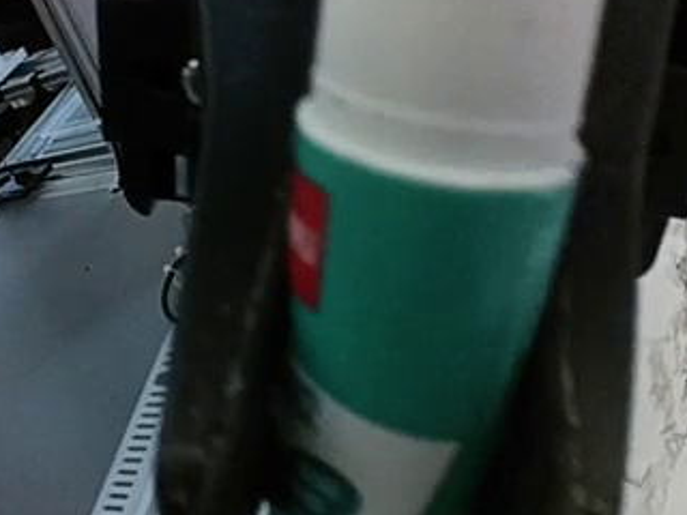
What is the depth value of pixel (662, 458)?
A: 21cm B: 43cm C: 5cm D: 11cm
Answer: B: 43cm
If I'm looking through this camera, how far away is pixel (260, 129)?
A: 11cm B: 3cm C: 6cm D: 2cm
Answer: C: 6cm
From this vantage point, how far off is pixel (95, 413)?
A: 84cm B: 42cm C: 60cm
Answer: C: 60cm
Estimate depth: pixel (653, 61).
A: 4cm B: 7cm C: 2cm D: 15cm
Answer: B: 7cm
Which sits in front relative to the camera, pixel (181, 179) or pixel (503, 189)?
A: pixel (181, 179) B: pixel (503, 189)
Answer: B: pixel (503, 189)
What distance separates pixel (35, 475) from the camera?
A: 82cm B: 56cm
Answer: B: 56cm
Length of the straight line joining pixel (503, 189) and pixel (653, 61)?
Answer: 4cm
